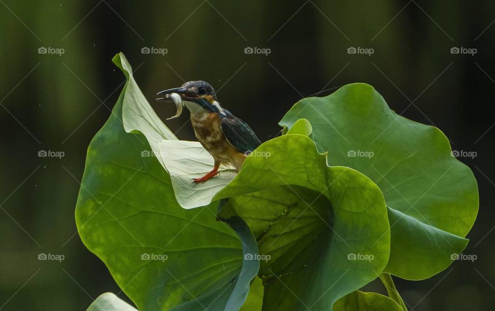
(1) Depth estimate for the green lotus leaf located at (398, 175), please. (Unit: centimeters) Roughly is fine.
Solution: 91cm
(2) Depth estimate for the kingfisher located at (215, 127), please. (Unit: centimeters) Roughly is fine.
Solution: 90cm
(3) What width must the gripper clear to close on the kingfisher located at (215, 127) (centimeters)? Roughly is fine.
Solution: 5cm
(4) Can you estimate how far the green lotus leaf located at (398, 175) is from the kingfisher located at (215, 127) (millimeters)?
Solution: 203mm
